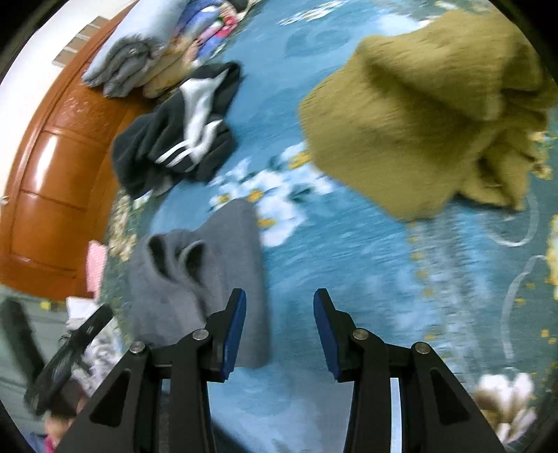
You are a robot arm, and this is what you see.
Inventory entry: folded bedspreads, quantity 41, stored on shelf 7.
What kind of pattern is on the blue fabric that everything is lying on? a floral pattern
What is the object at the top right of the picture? It is a crumpled olive-brown piece of cloth that looks like a garment.
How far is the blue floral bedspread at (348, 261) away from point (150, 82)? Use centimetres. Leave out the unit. 99.0
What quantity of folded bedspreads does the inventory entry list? 41
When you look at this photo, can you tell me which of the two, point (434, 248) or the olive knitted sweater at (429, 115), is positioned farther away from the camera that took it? point (434, 248)
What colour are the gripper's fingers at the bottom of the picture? The gripper's fingers are black.
